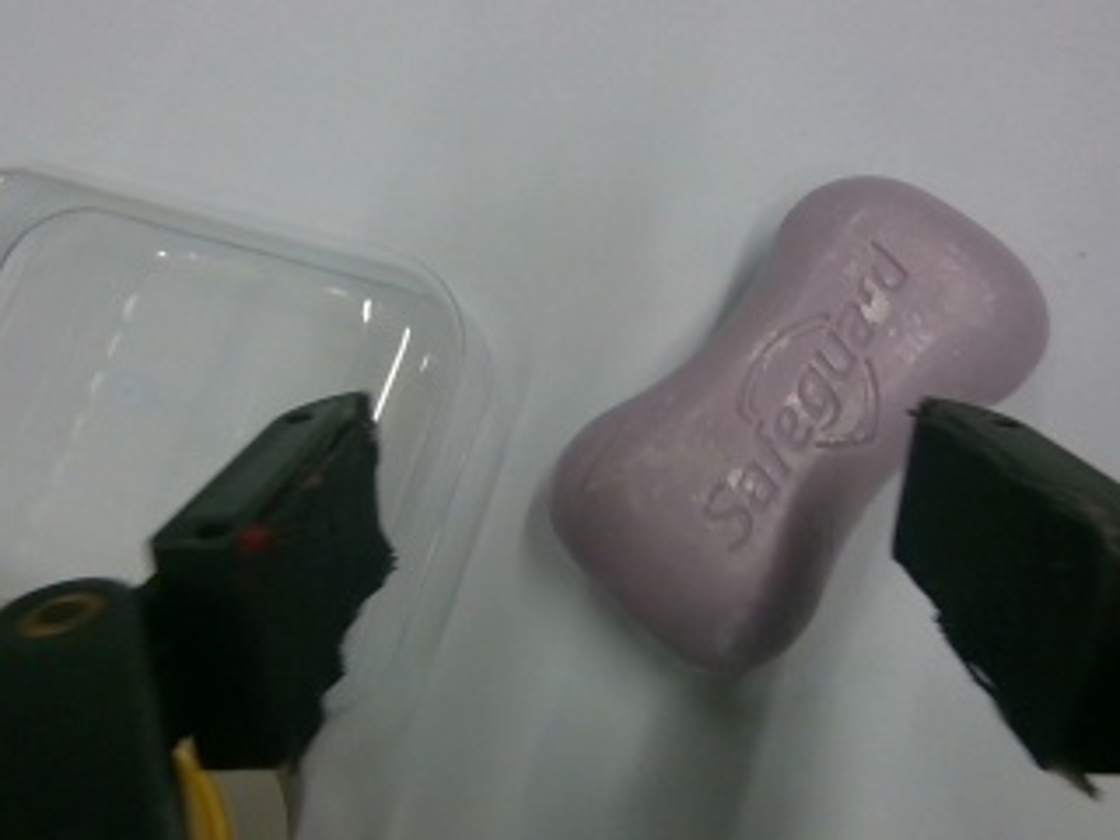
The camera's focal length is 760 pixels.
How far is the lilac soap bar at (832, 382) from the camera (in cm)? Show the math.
Actual size ~ 8.7 cm
Opposite edges: (621, 604), (978, 229)
Apparent size = sqrt((978 - 621)**2 + (604 - 229)**2) = 518 px
Distance = focal length * actual size / apparent size = 760 * 8.7 / 518 = 12.8 cm
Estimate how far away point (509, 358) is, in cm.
16.5
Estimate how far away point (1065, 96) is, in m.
0.161
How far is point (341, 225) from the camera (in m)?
0.178
